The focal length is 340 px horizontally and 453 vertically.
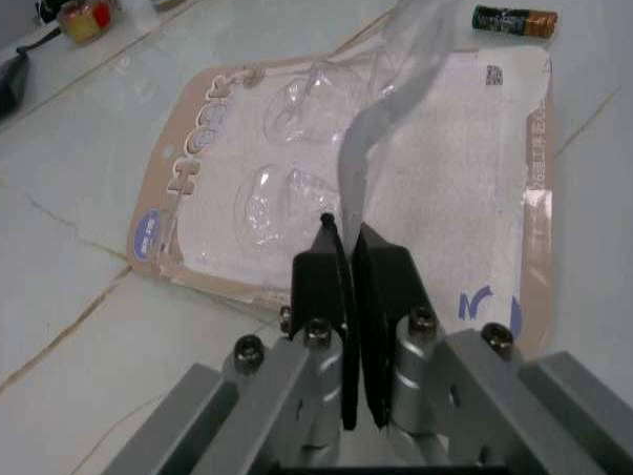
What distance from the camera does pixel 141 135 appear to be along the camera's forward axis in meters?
0.253

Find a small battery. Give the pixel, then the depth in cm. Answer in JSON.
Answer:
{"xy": [513, 23], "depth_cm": 19.3}

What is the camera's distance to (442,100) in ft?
0.533

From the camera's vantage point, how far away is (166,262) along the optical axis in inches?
6.46

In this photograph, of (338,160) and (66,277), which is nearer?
(338,160)

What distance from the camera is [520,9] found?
19.3cm

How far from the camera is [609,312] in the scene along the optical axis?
11.3 cm

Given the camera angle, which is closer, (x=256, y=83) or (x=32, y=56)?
(x=256, y=83)

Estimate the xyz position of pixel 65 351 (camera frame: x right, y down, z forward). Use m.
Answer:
(-0.124, 0.042, 0.162)

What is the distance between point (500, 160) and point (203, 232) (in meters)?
0.134

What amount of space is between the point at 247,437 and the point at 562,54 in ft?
0.695

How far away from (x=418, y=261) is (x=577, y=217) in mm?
63

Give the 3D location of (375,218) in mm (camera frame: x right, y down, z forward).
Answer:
(25, -6, 145)

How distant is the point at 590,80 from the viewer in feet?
0.550

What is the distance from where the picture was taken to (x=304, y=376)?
7.6 centimetres

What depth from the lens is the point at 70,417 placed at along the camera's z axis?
142mm

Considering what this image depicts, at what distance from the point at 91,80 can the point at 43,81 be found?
0.090 metres
